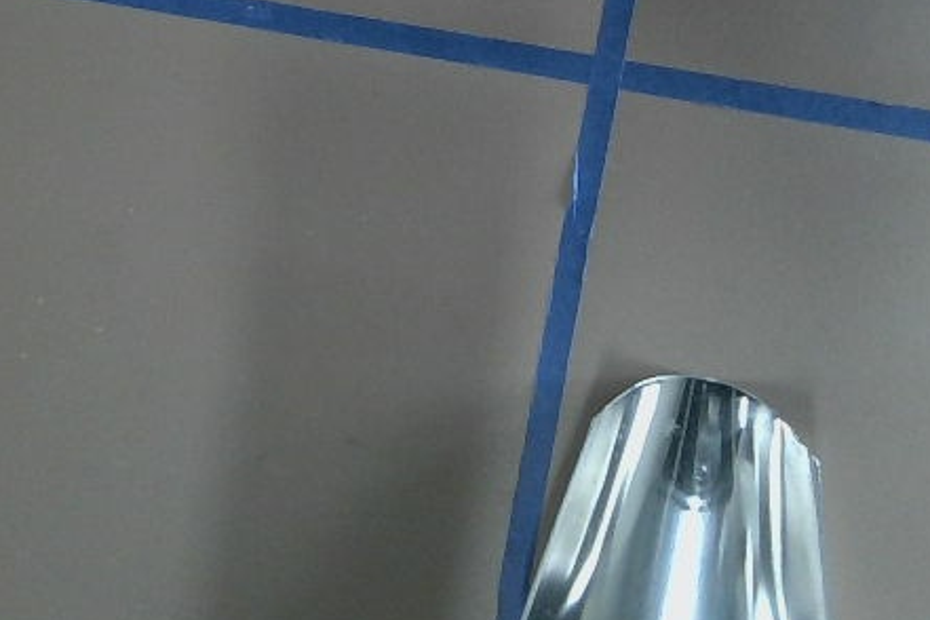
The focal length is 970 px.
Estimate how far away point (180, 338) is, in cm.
34.1
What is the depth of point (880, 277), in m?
0.318
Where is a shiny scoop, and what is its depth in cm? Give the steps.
Pixel: (677, 576)
Endpoints: (553, 529), (819, 529)
Size in pixels = 819 − 553 = 266 px
Physical size ≈ 8.4 cm
Depth = focal length × physical size / size in pixels = 970 × 8.4 / 266 = 30.6 cm
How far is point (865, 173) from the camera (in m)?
0.317
